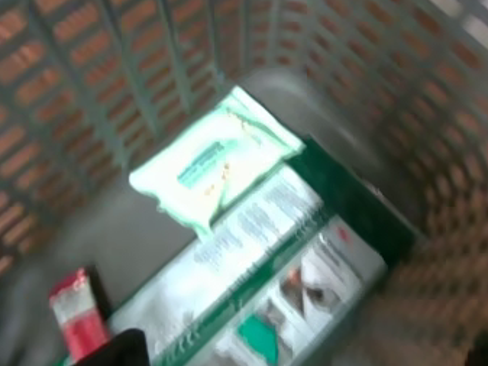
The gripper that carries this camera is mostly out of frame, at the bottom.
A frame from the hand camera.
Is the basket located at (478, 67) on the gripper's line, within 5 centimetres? No.
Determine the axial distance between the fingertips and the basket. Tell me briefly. 24.5 centimetres along the approach axis.
